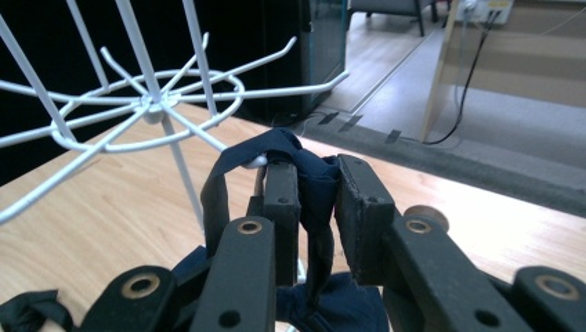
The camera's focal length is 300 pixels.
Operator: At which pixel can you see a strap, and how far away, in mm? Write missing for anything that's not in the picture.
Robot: (x=314, y=201), 95 millimeters
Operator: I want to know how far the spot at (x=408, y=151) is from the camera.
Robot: ~1499 millimeters
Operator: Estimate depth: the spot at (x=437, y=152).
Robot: ~1474 millimeters
